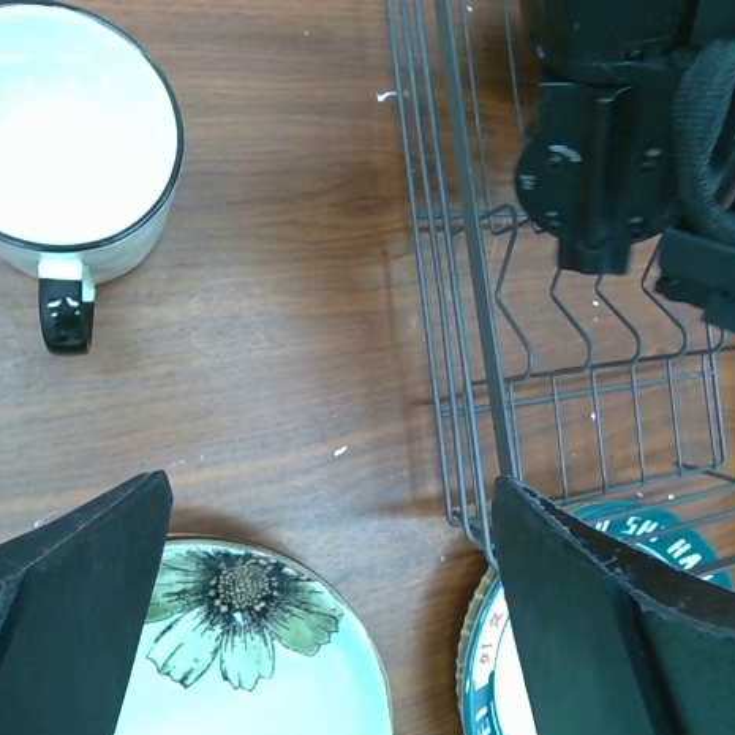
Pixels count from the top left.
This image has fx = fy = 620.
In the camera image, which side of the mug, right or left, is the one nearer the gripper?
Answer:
right
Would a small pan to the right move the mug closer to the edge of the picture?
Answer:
yes
